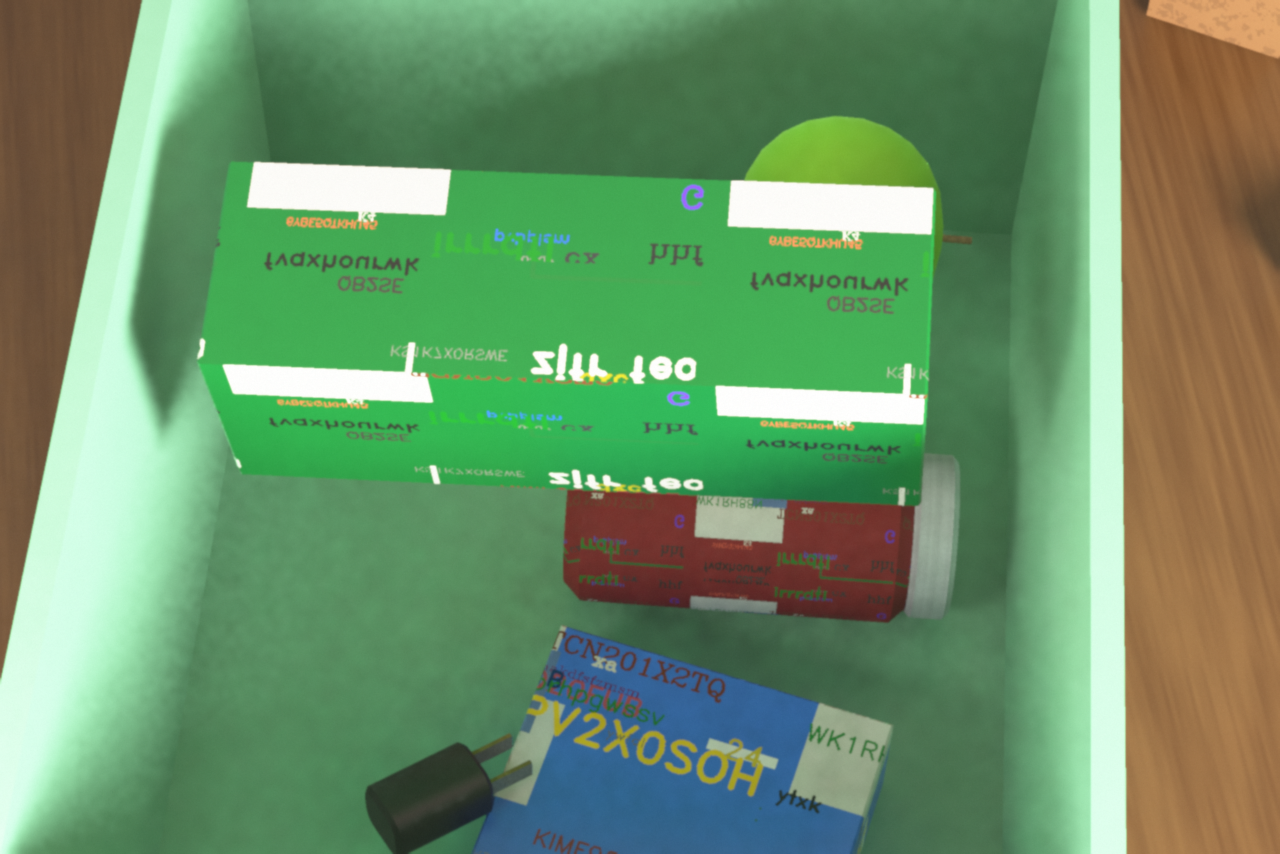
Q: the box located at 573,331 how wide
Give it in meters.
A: 0.099 m.
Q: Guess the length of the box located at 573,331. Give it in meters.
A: 0.211 m.
